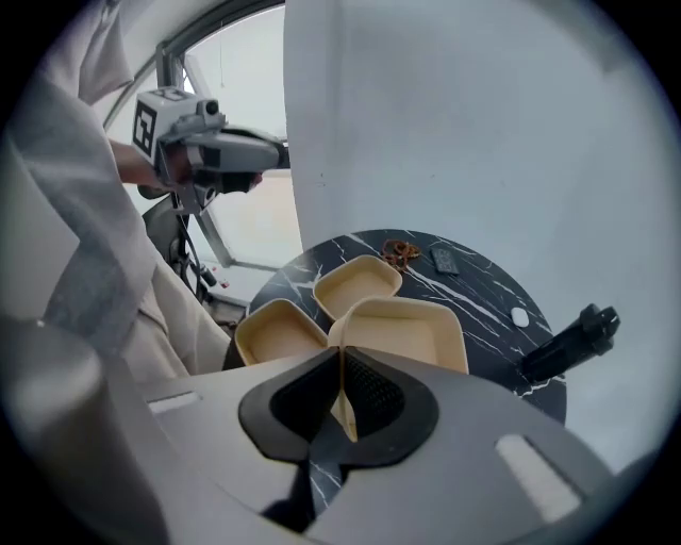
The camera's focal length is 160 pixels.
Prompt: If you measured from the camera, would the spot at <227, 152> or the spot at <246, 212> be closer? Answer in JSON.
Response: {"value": "spot at <227, 152>"}

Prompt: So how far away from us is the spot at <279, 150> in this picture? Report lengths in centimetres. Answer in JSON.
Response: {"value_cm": 12.9}

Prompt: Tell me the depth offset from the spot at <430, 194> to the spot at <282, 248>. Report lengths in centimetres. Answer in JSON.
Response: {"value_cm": 71.1}

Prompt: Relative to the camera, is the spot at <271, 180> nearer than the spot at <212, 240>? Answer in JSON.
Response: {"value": true}

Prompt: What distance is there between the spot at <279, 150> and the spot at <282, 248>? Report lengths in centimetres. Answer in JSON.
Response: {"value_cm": 108.5}

